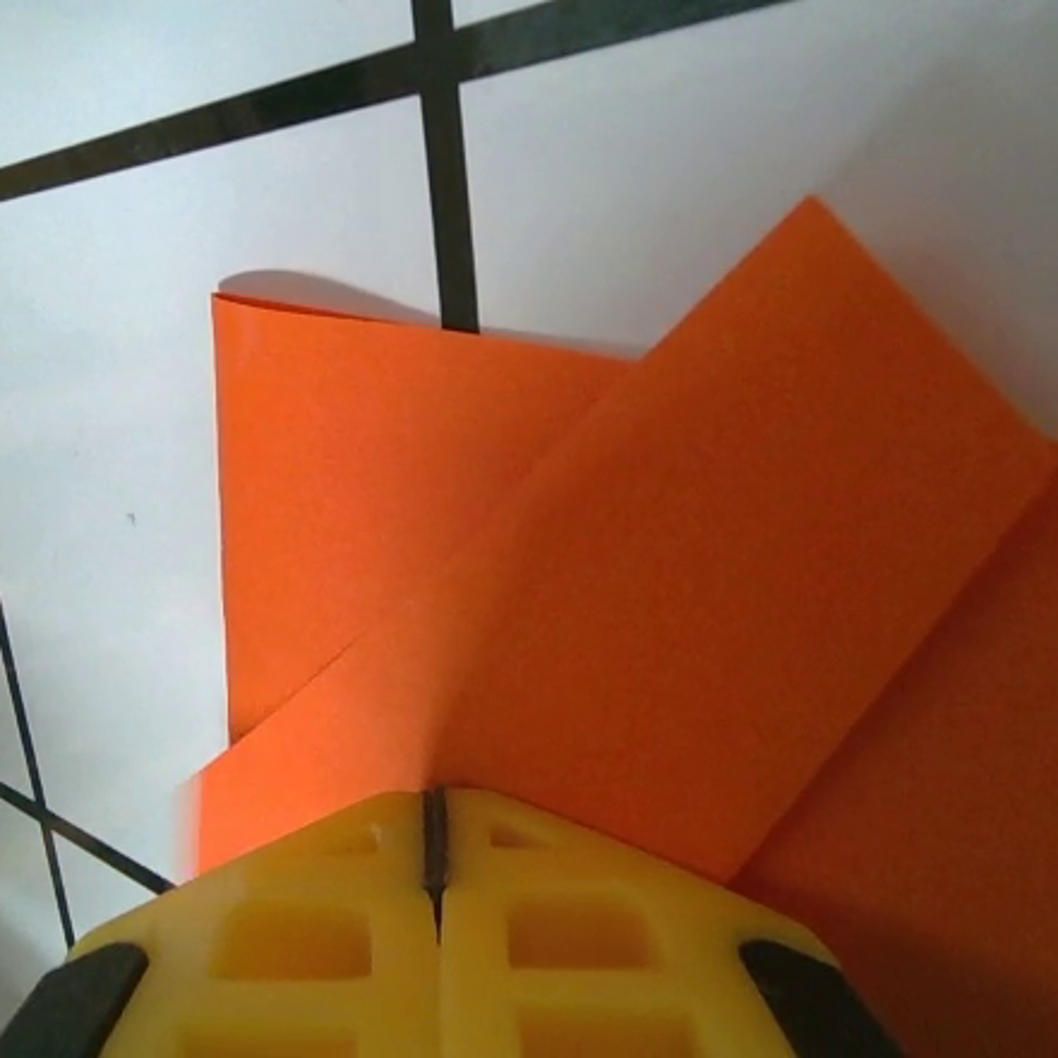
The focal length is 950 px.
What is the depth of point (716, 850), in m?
0.071
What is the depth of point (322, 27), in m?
0.080
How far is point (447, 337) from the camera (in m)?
0.079
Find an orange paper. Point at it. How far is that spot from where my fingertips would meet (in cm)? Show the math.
Where the fingertips would meet: at (440, 842), depth ~ 9.3 cm
Orange paper: at (668, 624), depth ~ 6.9 cm
Forward = object depth - fingertip depth = 6.9 - 9.3 = -2.4 cm
Right of the fingertips ~ 1.6 cm
Down from the fingertips ~ -2.5 cm
Total distance = sqrt(forward**2 + right**2 + down**2) = sqrt((-2.4)**2 + 1.6**2 + (-2.5)**2) = 3.8 cm
